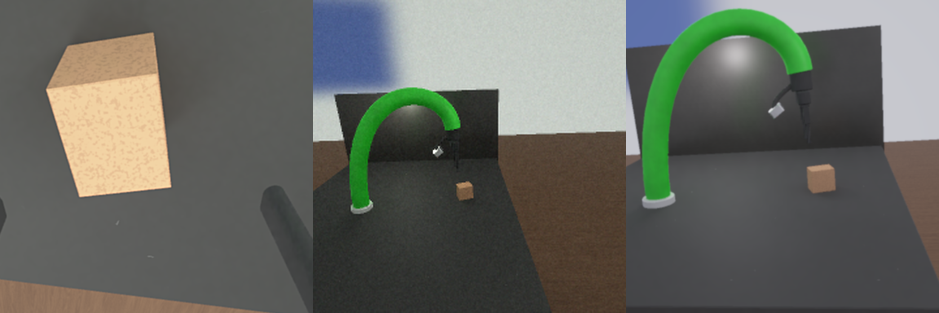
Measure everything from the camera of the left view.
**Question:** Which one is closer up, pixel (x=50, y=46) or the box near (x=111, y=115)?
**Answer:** The box near (x=111, y=115).

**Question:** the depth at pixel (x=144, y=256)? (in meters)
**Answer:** About 0.334 m.

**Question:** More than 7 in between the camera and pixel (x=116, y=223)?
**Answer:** Yes.

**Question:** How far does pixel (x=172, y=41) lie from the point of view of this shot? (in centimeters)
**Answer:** About 22.5 cm.

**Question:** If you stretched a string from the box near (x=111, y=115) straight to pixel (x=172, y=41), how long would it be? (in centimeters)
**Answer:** About 7.4 cm.

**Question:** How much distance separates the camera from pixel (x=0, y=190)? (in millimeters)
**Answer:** About 285 mm.

